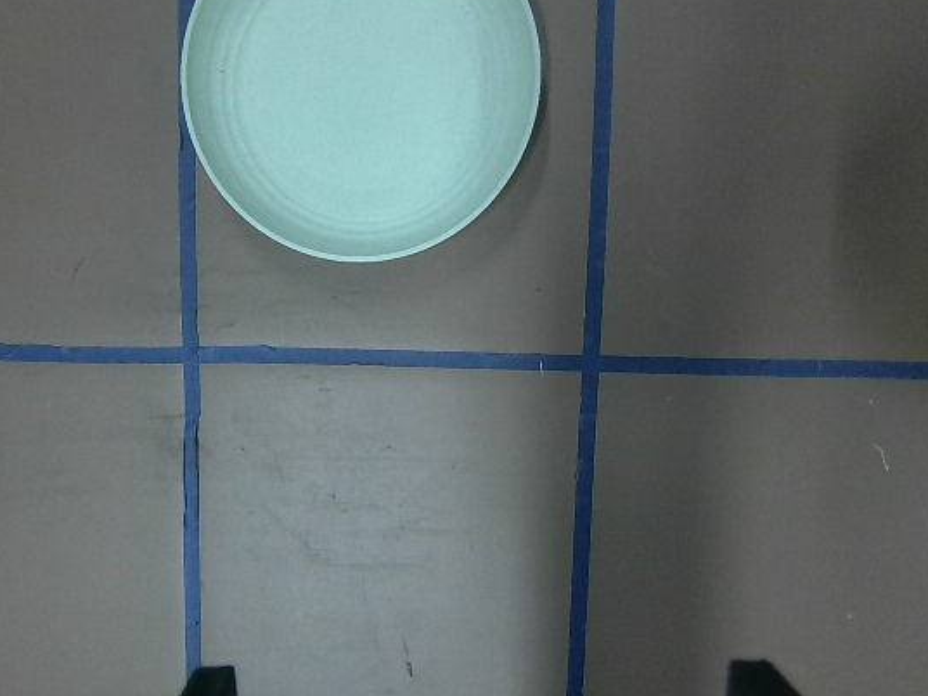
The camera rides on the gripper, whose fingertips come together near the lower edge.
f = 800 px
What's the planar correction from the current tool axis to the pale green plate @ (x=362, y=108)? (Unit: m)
Go 0.043 metres to the left and 0.191 metres up.

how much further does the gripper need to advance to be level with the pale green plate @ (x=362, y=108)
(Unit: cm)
About 32.4 centimetres.

